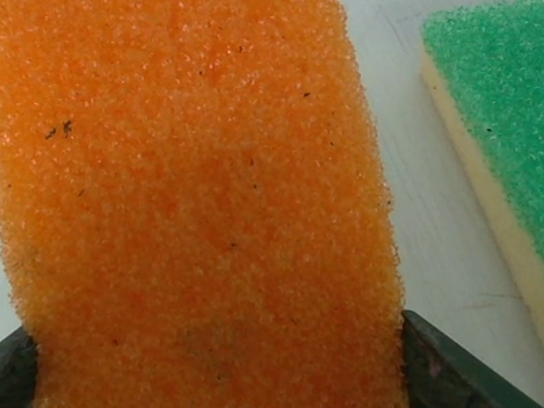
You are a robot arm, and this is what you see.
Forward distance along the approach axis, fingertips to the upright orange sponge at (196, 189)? 0.005 m
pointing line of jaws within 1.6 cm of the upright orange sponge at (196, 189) no
